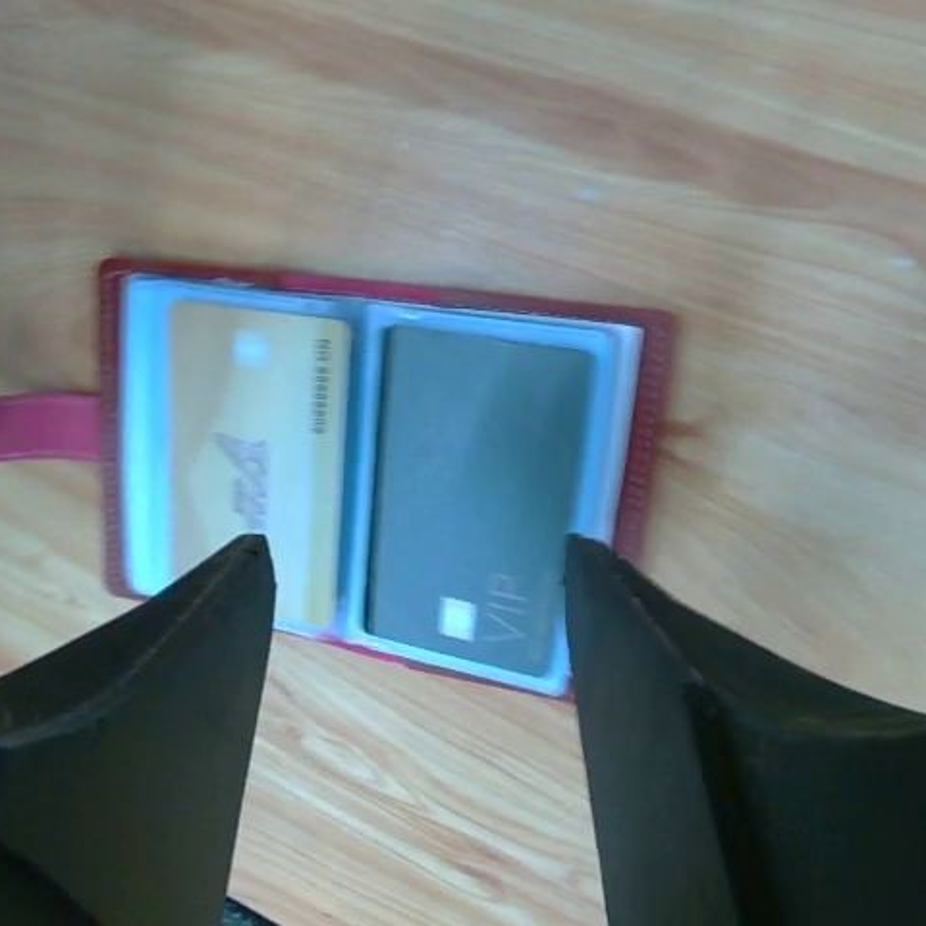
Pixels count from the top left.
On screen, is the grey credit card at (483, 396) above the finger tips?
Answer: Yes.
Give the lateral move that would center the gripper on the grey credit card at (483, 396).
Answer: Right: 0.022 meters.
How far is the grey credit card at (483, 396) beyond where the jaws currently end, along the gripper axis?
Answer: 0.060 meters.
